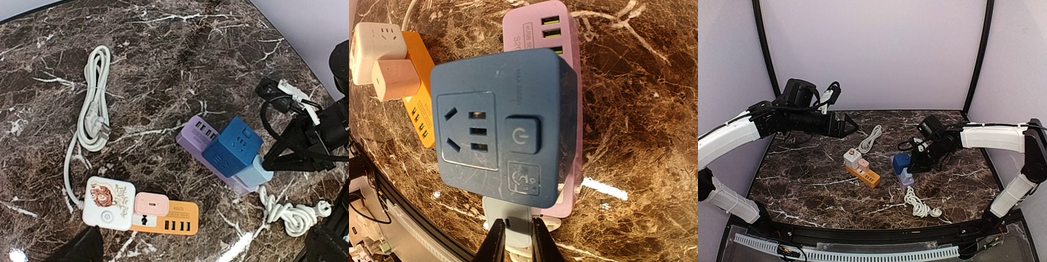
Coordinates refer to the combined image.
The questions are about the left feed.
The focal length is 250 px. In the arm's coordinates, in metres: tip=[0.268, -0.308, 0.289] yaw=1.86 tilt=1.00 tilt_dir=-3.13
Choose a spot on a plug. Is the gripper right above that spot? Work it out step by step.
Plug: at (254, 174)
Spot straight below the gripper: (130, 240)
Error right in the picture: about 0.171 m
Error up in the picture: about 0.101 m
Picture right, in the arm's axes = (cos(yaw), sin(yaw)) = (cos(1.86), sin(1.86)) = (-0.285, 0.958)
Picture up, in the arm's axes = (-sin(yaw), cos(yaw)) = (-0.958, -0.285)
Move = error right * picture right + error up * picture up = 0.171 * (-0.285, 0.958) + 0.101 * (-0.958, -0.285) = (-0.145, 0.135) m
Goal = tip + move = (0.268, -0.308) + (-0.145, 0.135) = (0.123, -0.173) m
Length of the move = sqrt((-0.145)^2 + 0.135^2) = 0.198 m
Lined up (within 0.02 m)? 0.198 >= 0.02, so no
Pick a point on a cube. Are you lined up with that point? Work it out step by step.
Cube: at (230, 147)
Spot straight below the gripper: (130, 240)
Error right in the picture: about 0.116 m
Error up in the picture: about 0.129 m
Picture right, in the arm's axes = (cos(yaw), sin(yaw)) = (cos(1.86), sin(1.86)) = (-0.285, 0.958)
Picture up, in the arm's axes = (-sin(yaw), cos(yaw)) = (-0.958, -0.285)
Move = error right * picture right + error up * picture up = 0.116 * (-0.285, 0.958) + 0.129 * (-0.958, -0.285) = (-0.157, 0.074) m
Goal = tip + move = (0.268, -0.308) + (-0.157, 0.074) = (0.111, -0.234) m
Length of the move = sqrt((-0.157)^2 + 0.074^2) = 0.174 m
Lined up (within 0.02 m)? 0.174 >= 0.02, so no
